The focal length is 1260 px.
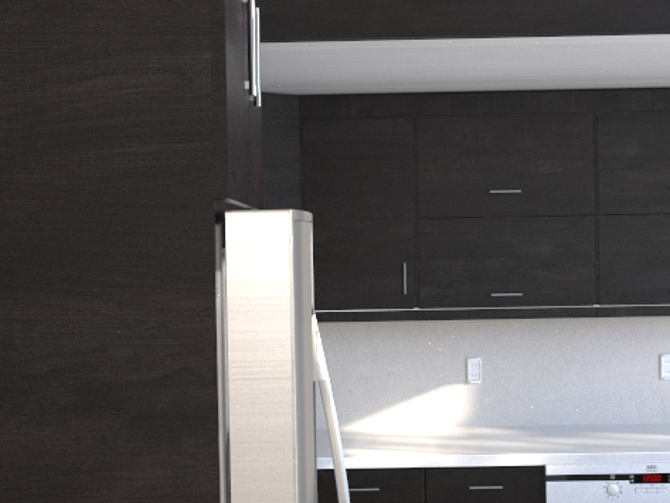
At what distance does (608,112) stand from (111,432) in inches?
165

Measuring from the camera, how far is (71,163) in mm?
1114

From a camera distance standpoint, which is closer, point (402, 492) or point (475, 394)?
point (402, 492)

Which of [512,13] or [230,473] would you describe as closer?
[230,473]

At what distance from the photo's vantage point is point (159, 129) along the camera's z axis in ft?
3.65

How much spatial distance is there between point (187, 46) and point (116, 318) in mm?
250

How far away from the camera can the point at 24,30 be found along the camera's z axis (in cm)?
111

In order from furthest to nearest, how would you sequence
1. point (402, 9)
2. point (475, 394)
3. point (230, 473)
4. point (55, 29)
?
point (475, 394) → point (402, 9) → point (230, 473) → point (55, 29)

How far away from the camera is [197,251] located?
112 centimetres

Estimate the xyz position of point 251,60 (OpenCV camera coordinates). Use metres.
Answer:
(-0.10, -0.22, 1.45)

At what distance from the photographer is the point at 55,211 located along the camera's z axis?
111 cm

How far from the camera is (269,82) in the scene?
15.1 ft

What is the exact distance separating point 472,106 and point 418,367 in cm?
114

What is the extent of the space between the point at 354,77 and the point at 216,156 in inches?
135

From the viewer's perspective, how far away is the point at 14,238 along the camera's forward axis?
111 cm

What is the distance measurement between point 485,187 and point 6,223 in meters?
4.04

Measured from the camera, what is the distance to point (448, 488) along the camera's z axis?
473 centimetres

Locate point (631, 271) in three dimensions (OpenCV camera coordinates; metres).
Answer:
(1.18, 0.08, 5.07)

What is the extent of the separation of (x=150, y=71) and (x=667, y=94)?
4.24 meters

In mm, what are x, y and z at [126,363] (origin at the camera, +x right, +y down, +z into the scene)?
(-187, 100, 1118)

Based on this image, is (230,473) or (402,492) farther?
(402,492)

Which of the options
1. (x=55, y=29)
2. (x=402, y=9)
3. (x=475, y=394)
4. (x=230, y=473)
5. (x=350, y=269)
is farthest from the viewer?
(x=475, y=394)

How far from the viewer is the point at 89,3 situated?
1111 millimetres
